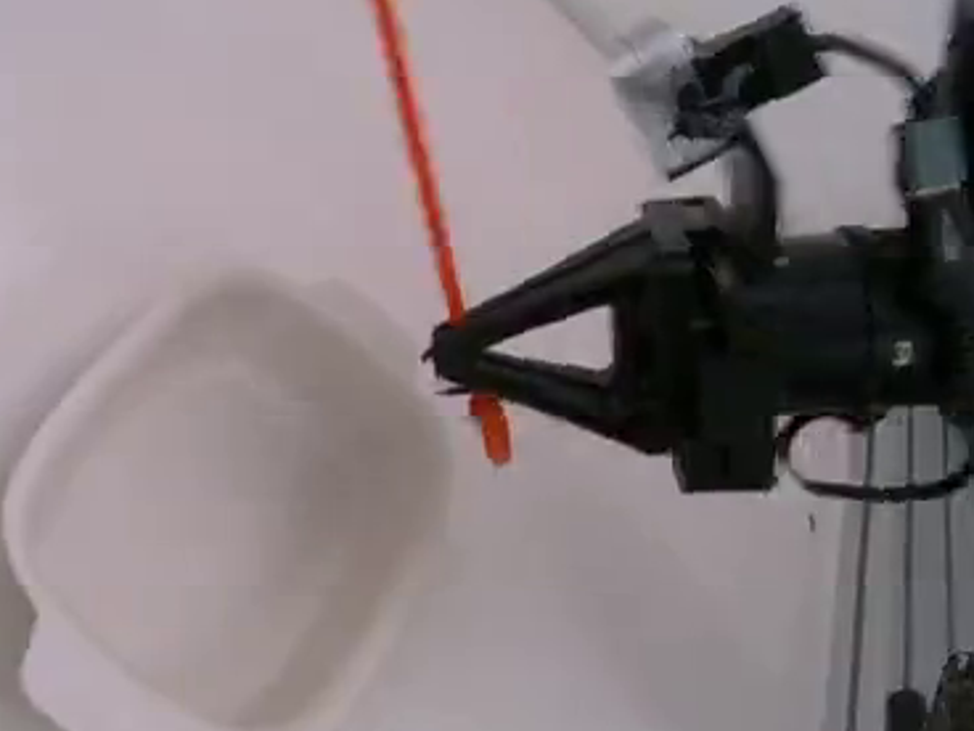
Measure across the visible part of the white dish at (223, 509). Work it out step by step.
Real size ≈ 14.9 cm
Opposite edges: (61, 400), (385, 643)
Apparent size = √((385 - 61)² + (643 - 400)²) = 405 px
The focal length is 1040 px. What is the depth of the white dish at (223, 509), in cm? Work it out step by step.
Distance = focal length × real size / apparent size = 1040 × 14.9 / 405 = 38.3 cm
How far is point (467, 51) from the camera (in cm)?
77.1
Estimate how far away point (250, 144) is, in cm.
56.1
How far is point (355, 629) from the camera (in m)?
0.399
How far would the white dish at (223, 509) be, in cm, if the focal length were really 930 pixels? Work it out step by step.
Distance = focal length × real size / apparent size = 930 × 14.9 / 405 = 34.2 cm
